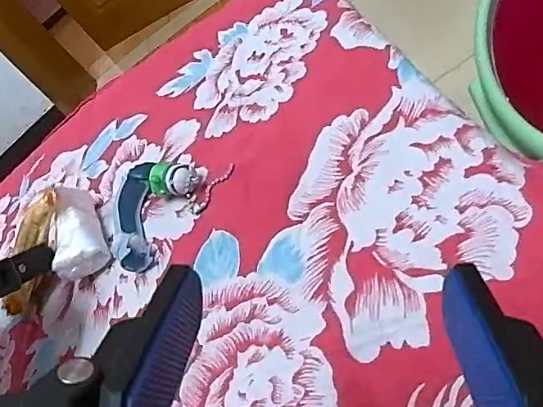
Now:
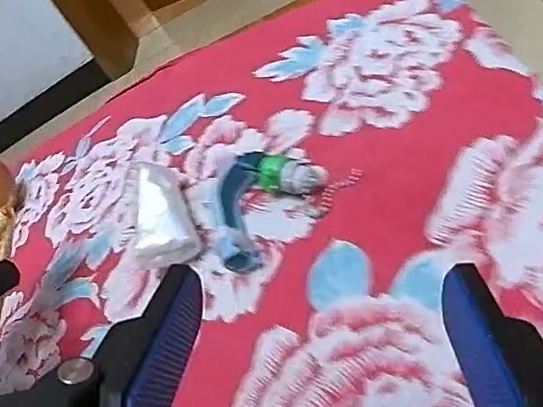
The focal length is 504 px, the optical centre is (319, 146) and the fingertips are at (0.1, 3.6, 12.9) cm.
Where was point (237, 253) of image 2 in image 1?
[130, 255]
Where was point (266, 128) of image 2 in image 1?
[163, 141]
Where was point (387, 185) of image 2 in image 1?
[256, 173]
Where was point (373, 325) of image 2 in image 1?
[242, 302]
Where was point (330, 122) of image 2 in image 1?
[213, 125]
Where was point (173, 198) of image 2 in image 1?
[86, 216]
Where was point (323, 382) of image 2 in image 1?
[205, 359]
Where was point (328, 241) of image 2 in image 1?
[208, 233]
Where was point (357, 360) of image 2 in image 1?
[230, 336]
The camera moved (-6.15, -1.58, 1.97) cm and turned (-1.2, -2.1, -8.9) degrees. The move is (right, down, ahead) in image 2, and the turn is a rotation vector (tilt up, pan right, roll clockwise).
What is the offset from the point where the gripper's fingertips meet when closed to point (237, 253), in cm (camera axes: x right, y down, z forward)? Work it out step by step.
Same point in image 1: (130, 255)
Lens distortion: too large to triangulate
Estimated depth ≈ 25.6 cm
Right of the camera ≈ -4.2 cm
Down from the camera ≈ 5.6 cm
From the fingertips = (right, down, depth) - fingertips = (-4.2, 5.6, 25.6) - (0.1, 3.6, 12.9) = (-4.3, 2.0, 12.7) cm
If I closed now, would that point be between the fingertips? no
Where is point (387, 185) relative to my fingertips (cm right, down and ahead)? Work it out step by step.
Same point in image 1: (256, 173)
Lens distortion: small
Corrected for the turn = (256, 173) rotated by (1.2, 2.1, 8.9) degrees = (272, 154)
Shift in x = 272 - 387 = -115 px
Pixels from centre = 272 - 319 = -47 px
Depth = (focal length · move right - pixels from centre · move ahead) / shift = (504 · (-6.15) - (-47) · 1.97) / (-115) = (-3099.6 - (-92.59)) / (-115) = -3007.01 / (-115) = 26.1 cm
Right of the camera = (x - centre x) · depth / focal length = (387 - 319) · 26.1 / 504 = 3.5 cm
Down from the camera = (y - centre y) · depth / focal length = (185 - 146) · 26.1 / 504 = 2.0 cm
From the fingertips = (right, down, depth) - fingertips = (3.5, 2.0, 26.1) - (0.1, 3.6, 12.9) = (3.4, -1.6, 13.2) cm
If I closed now, would that point be between the fingertips? no
